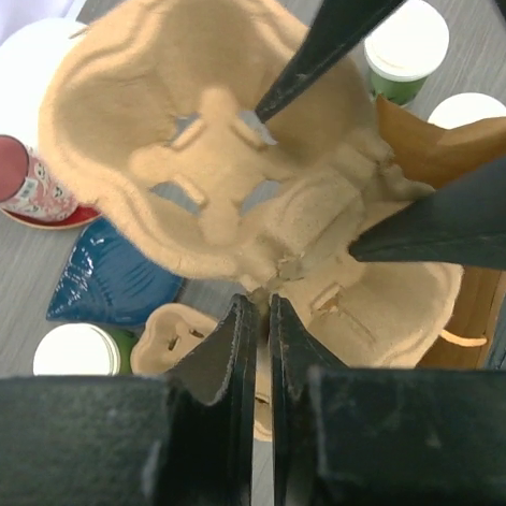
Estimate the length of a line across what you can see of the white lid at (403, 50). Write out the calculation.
Real span ~ 9.0 cm
Edges: (379, 73), (441, 15)
Span in pixels = sqrt((441 - 379)**2 + (73 - 15)**2) = 85 px
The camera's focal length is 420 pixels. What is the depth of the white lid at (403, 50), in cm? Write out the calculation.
Depth = focal length * real span / span in pixels = 420 * 9.0 / 85 = 44.5 cm
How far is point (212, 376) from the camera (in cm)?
7.8
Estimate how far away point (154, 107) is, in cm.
15.3
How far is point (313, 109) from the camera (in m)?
0.152
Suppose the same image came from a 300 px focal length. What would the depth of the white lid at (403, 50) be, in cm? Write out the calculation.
Depth = focal length * real span / span in pixels = 300 * 9.0 / 85 = 31.8 cm
